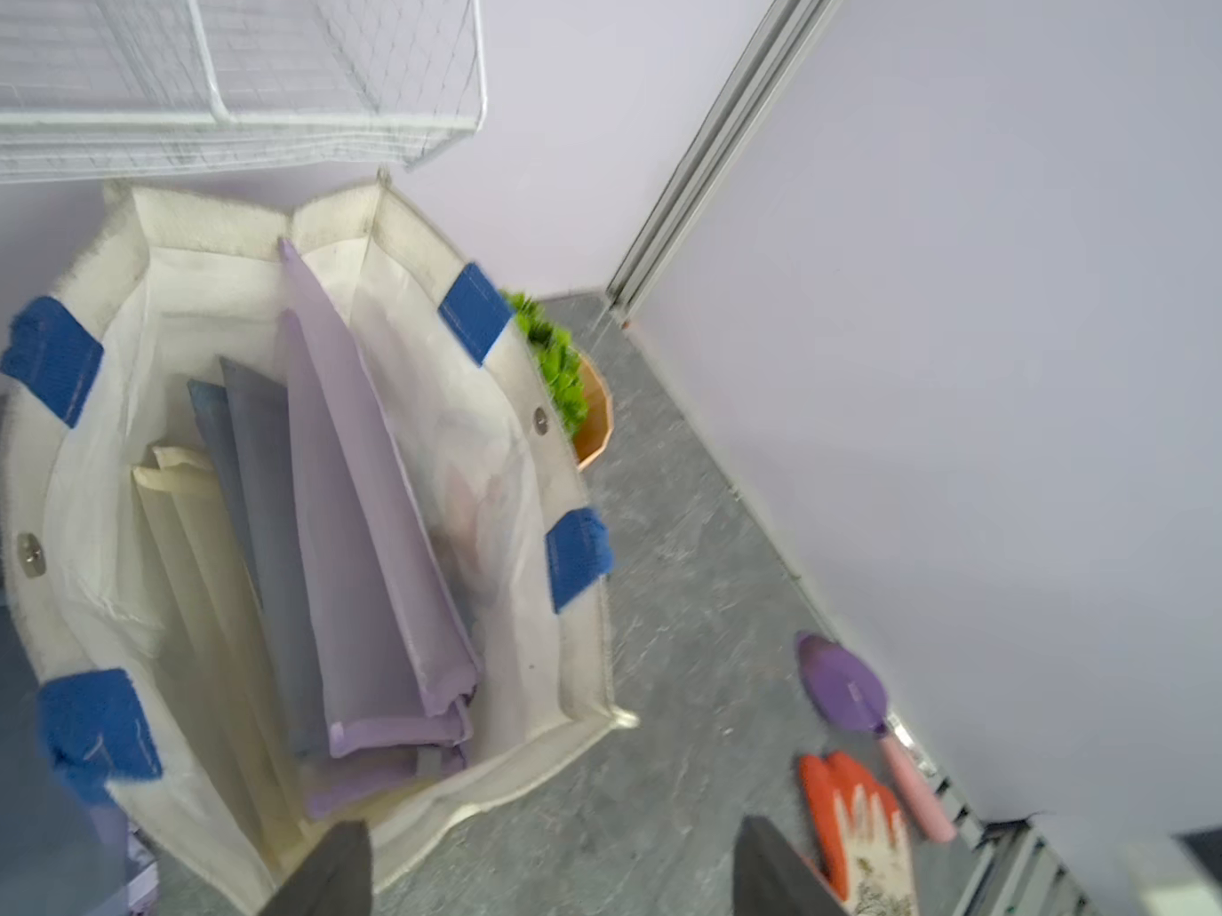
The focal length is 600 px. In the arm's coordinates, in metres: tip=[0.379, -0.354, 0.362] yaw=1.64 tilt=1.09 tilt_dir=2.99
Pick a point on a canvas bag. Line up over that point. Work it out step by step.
Canvas bag: pixel (171, 295)
Spot straight below the gripper: (319, 910)
Offset right in the picture ≈ -0.135 m
Offset up in the picture ≈ 0.241 m
Picture right, in the arm's axes = (cos(yaw), sin(yaw)) = (cos(1.64), sin(1.64)) = (-0.069, 0.998)
Picture up, in the arm's axes = (-sin(yaw), cos(yaw)) = (-0.998, -0.069)
Move = offset right · picture right + offset up · picture up = -0.135 · (-0.069, 0.998) + 0.241 · (-0.998, -0.069) = (-0.231, -0.151) m
Goal = tip + move = (0.379, -0.354) + (-0.231, -0.151) = (0.148, -0.505) m
Length of the move = √((-0.231)² + (-0.151)²) = 0.276 m
Lined up before moving (within 0.02 m)? 0.276 ≥ 0.02, so no
